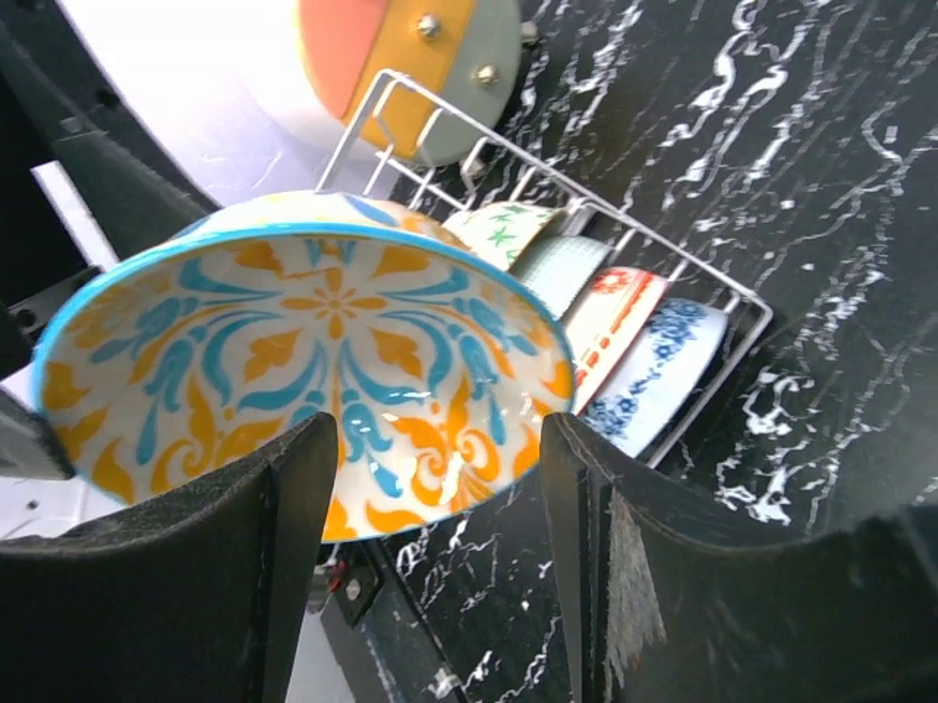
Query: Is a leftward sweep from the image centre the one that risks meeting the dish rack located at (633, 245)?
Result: no
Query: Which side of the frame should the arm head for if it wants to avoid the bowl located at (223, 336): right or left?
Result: right
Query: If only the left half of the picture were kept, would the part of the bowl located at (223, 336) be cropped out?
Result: no
